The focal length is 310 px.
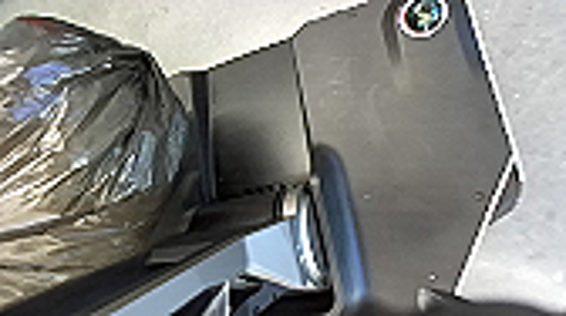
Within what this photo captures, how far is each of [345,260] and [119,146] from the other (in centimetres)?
28.0

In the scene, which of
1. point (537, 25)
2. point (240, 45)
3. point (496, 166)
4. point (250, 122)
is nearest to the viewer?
point (496, 166)

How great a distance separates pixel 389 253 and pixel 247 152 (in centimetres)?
26.7

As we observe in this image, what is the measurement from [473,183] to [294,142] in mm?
242

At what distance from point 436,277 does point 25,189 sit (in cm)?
41.9

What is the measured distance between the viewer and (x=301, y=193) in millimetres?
364

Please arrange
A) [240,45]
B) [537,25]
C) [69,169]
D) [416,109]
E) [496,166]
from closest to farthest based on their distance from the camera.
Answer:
[69,169], [496,166], [416,109], [537,25], [240,45]

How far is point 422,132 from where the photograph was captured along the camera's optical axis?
0.375 meters

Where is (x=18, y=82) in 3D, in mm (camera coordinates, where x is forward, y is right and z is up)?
(260, -226, 65)

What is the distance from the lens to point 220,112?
544 millimetres

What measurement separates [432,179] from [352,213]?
104 mm

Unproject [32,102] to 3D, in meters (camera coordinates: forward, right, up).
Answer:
(0.261, -0.215, 0.048)

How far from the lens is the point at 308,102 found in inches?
17.09

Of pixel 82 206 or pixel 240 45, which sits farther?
pixel 240 45

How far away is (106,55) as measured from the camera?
297 mm

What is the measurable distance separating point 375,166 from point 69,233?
33.6 centimetres

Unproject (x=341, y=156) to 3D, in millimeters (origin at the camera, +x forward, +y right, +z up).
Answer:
(403, 79, 2)

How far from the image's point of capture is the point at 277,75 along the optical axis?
20.23 inches

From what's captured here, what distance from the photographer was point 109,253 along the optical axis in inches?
11.61

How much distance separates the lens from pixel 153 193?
1.036 ft

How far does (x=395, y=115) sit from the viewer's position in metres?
0.389

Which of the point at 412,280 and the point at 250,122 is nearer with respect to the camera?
the point at 412,280

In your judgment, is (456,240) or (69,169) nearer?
(69,169)
